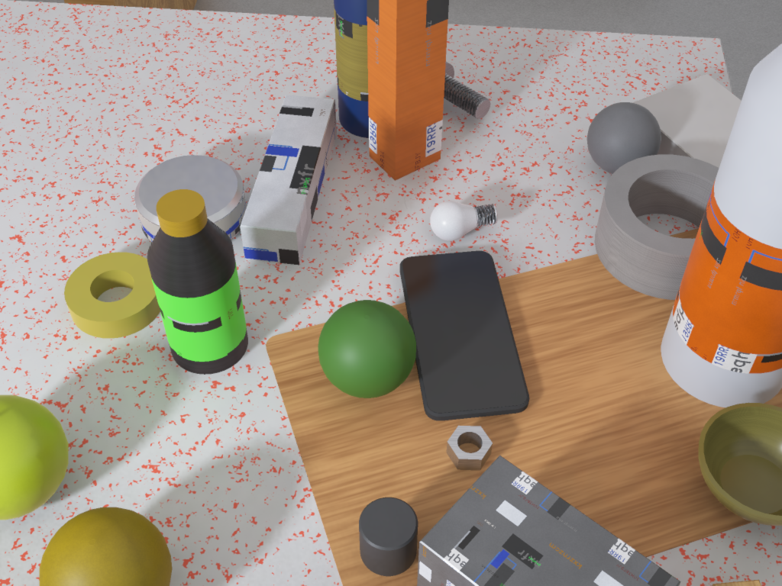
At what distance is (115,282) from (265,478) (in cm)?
21.0

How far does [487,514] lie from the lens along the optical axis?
1.839ft

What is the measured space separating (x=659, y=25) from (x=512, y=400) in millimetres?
1723

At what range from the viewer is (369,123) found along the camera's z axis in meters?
0.832

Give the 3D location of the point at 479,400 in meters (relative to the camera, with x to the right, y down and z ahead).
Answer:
(0.060, 0.073, 0.679)

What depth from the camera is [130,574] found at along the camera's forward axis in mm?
538

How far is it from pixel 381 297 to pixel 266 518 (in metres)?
0.200

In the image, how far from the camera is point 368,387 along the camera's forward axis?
2.142ft

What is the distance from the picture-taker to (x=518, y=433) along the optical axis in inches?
26.41

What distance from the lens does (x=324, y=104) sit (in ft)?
2.783

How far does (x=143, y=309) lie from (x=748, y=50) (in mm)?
1773

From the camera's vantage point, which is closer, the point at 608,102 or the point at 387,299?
the point at 387,299

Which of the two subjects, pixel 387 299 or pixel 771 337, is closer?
pixel 771 337

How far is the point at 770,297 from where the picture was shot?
1.969 feet

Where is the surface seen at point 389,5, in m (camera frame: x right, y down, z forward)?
(-0.001, -0.208, 0.722)

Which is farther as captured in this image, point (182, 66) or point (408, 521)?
point (182, 66)

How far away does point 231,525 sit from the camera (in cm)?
62.7
